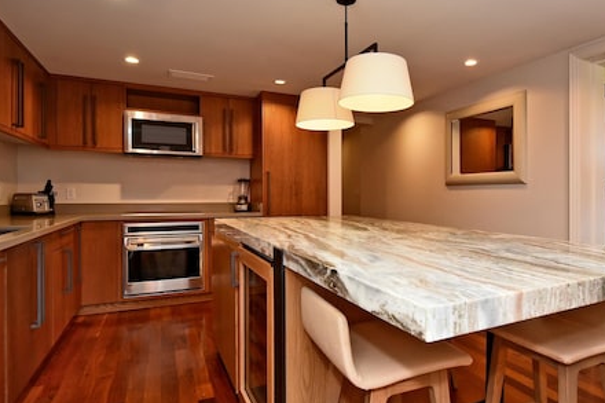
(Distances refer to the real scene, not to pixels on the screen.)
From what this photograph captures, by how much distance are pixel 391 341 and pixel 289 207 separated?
3.10m

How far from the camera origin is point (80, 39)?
286 cm

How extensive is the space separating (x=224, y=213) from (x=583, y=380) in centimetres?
315

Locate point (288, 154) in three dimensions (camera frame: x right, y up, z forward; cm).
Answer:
(-14, 51, 417)

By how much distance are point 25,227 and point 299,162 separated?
2.46 metres

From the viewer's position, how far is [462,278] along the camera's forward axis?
81cm

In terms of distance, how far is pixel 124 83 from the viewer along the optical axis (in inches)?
155

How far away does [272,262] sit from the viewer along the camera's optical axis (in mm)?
1329

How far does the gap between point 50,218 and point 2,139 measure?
0.79m

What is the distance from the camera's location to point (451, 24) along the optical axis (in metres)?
2.40

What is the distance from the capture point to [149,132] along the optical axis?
3.96 meters

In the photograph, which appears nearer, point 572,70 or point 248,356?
point 248,356

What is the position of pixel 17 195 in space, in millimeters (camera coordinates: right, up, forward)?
(-2420, 50, 3502)

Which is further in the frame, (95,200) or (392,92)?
(95,200)

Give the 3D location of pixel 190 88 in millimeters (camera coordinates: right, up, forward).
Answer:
(-1154, 1186, 4103)

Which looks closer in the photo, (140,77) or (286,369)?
(286,369)

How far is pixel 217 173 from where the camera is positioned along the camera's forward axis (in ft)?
15.1

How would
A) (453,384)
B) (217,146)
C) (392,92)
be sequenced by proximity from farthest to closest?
(217,146)
(453,384)
(392,92)

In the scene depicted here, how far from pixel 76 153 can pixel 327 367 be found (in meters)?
3.81

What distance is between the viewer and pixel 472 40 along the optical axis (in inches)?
104

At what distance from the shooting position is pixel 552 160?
2.90 metres

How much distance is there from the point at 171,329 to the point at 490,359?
2544 millimetres

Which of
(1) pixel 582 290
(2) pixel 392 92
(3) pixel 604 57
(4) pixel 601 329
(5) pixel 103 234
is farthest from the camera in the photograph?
(5) pixel 103 234
